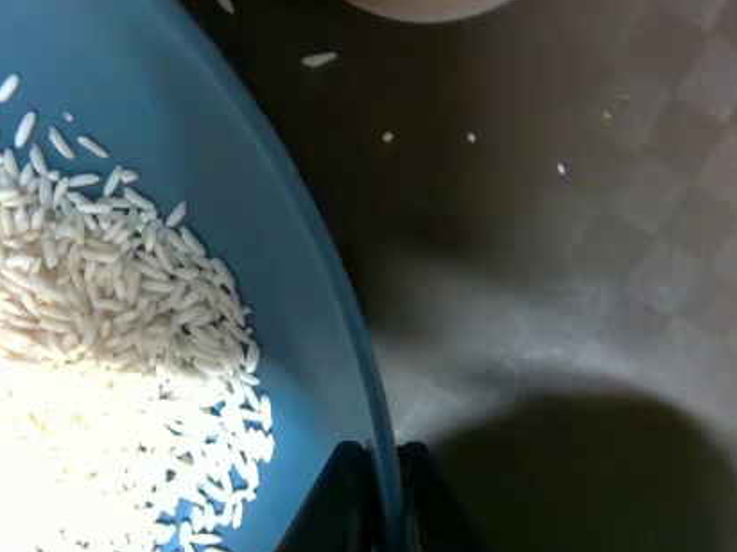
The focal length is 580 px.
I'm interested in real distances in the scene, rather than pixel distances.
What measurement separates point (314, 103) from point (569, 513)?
10.5 centimetres

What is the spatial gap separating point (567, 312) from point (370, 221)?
45 mm

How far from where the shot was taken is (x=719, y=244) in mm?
116

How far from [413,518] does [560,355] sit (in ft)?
0.212

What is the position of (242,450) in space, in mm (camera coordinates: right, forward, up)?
(-26, 123, -37)

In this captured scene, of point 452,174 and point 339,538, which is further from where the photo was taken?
point 452,174

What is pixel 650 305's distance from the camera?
0.119 m

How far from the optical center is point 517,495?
5.12 inches

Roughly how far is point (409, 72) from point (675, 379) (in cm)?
8.4

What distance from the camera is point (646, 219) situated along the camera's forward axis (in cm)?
11.6

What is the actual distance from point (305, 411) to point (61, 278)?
2.19 inches

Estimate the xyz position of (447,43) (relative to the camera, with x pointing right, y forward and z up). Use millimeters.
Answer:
(15, 110, 44)

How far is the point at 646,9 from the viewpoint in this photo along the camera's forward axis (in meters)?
0.107

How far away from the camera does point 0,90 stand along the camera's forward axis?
0.111m

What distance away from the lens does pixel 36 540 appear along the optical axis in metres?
0.131

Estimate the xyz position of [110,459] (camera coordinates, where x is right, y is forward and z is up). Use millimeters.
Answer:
(-55, 125, -39)

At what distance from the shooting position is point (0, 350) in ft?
0.392

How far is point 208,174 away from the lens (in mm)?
108

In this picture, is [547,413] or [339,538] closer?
[339,538]

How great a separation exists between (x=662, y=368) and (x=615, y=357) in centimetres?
1.0

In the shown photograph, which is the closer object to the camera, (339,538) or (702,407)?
(339,538)
